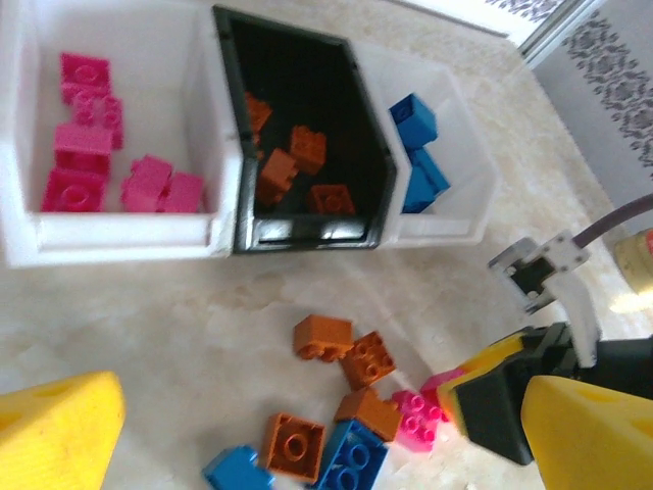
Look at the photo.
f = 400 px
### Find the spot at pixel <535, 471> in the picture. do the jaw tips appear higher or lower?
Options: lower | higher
higher

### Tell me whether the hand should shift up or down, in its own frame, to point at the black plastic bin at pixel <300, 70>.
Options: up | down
up

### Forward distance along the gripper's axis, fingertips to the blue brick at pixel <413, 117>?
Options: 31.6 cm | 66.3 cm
31.6 cm

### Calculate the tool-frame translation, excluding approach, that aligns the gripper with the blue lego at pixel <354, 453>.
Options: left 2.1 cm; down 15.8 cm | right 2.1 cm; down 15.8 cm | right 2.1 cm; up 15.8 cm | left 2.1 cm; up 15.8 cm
right 2.1 cm; down 15.8 cm

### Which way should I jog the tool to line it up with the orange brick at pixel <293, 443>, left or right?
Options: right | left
left

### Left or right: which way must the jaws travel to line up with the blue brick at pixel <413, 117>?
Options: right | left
right

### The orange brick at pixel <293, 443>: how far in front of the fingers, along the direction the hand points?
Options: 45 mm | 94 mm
94 mm

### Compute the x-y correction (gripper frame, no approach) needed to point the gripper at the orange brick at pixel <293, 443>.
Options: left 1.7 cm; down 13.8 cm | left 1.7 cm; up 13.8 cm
left 1.7 cm; down 13.8 cm

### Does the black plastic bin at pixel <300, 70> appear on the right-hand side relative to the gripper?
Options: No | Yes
No

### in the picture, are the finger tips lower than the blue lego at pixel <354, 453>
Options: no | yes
no

